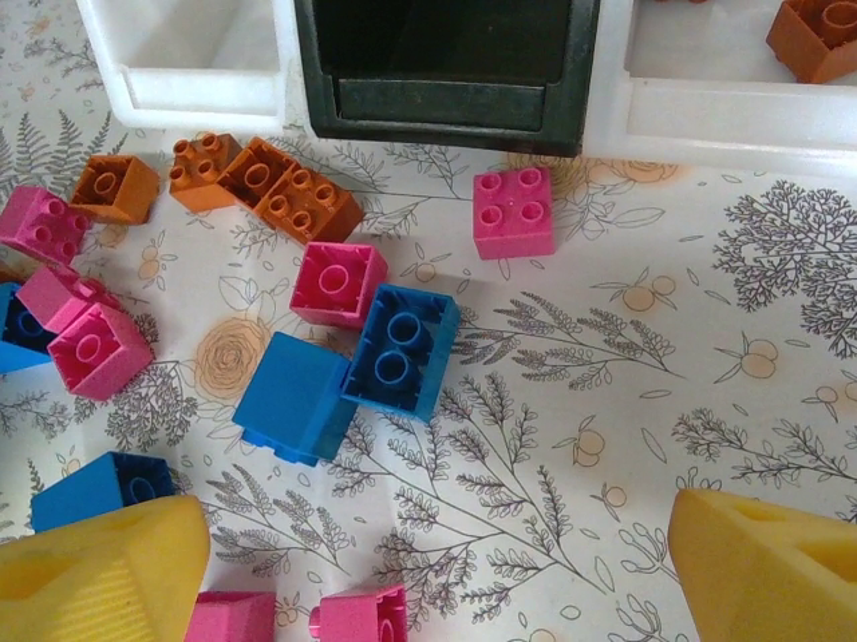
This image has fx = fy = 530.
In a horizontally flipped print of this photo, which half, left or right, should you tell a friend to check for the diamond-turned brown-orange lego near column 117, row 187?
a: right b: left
a
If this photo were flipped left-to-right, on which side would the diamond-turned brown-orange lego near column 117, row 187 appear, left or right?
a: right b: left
a
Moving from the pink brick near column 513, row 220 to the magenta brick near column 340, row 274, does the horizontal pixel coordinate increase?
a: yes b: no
b
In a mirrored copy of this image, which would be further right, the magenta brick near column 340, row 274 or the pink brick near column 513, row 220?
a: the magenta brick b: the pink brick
a
